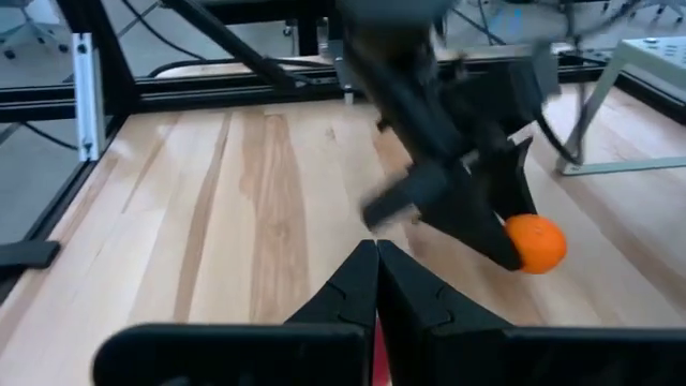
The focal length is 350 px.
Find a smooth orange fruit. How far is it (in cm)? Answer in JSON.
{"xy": [537, 236], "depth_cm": 23.4}
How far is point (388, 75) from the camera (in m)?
0.230
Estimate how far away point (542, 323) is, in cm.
24.5
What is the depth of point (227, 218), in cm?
32.8
